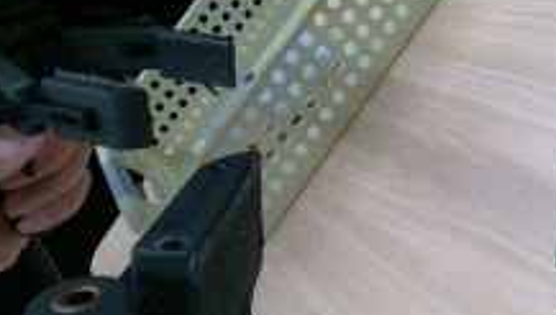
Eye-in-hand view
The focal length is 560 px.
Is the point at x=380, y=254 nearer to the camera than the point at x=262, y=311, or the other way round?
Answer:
point at x=380, y=254
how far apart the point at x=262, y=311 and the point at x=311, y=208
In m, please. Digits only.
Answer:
0.074
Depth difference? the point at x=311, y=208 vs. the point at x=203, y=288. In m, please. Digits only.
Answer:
0.310
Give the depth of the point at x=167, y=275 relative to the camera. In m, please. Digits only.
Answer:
0.072
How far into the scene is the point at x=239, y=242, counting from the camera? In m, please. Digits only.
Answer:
0.087
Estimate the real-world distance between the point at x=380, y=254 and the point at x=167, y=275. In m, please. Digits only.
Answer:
0.256
